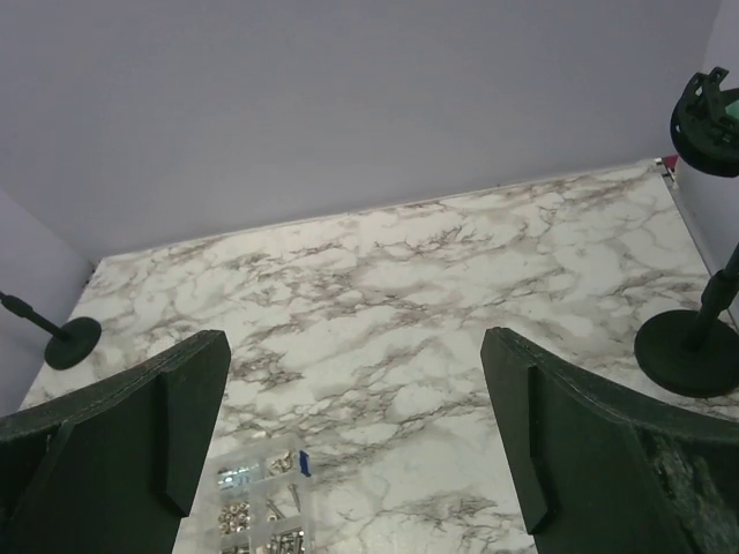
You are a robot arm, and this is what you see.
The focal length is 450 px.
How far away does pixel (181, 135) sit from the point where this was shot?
approx. 75.2 centimeters
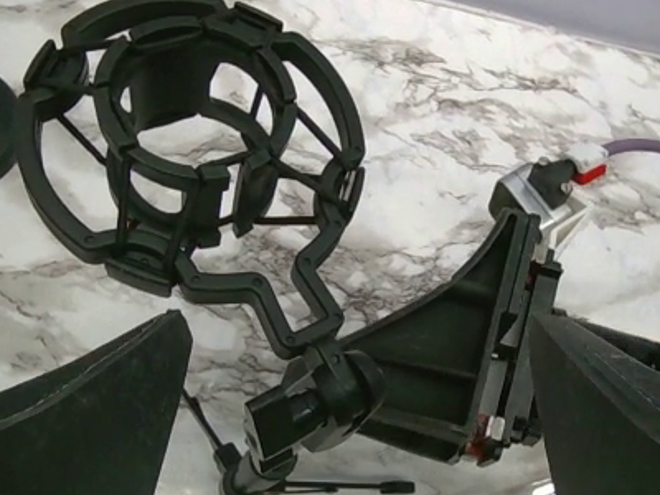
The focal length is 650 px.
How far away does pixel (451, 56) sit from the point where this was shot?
approx. 60.5 centimeters
